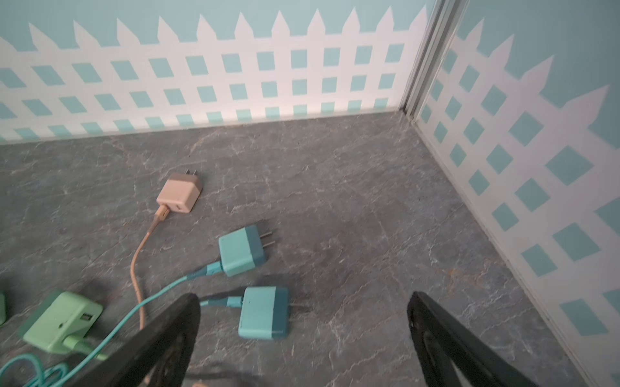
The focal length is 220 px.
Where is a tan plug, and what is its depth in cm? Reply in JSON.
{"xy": [181, 188], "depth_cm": 29.5}
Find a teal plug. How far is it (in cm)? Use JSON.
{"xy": [242, 253], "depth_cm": 24.2}
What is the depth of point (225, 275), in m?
0.254
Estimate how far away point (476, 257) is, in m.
0.263
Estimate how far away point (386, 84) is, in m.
0.453
